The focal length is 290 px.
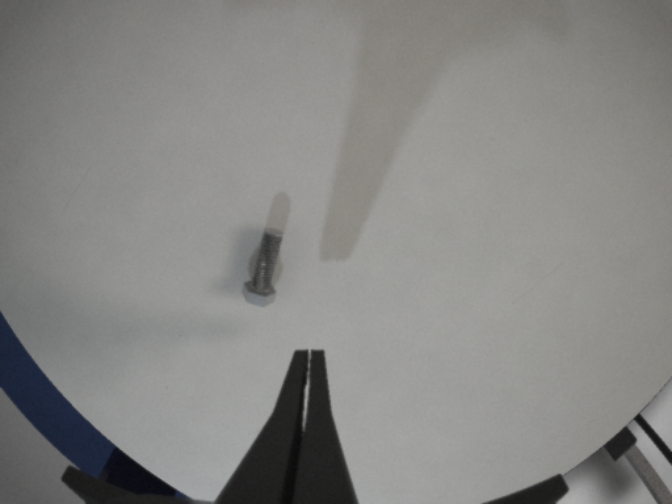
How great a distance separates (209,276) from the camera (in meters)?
0.121

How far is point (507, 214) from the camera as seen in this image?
116mm

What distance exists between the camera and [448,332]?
0.134 meters

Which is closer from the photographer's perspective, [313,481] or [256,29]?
[313,481]

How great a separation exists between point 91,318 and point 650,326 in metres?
0.441

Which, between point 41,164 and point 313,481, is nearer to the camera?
point 313,481

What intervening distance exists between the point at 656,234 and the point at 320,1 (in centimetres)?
26.1

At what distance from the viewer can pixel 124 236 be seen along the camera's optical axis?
0.373 ft

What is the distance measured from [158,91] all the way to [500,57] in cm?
14.7

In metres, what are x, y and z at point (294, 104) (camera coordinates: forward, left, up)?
(0.100, 0.016, 0.056)

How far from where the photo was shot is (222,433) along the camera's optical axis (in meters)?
0.158

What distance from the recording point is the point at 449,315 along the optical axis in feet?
0.430

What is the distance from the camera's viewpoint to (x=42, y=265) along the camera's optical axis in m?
0.117

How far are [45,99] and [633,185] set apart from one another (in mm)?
348

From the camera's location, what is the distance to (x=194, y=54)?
0.090m

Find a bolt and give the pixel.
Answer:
(264, 271)

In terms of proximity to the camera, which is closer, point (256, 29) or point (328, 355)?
point (256, 29)

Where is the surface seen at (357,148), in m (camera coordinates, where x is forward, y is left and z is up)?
(0.106, -0.008, 0.039)
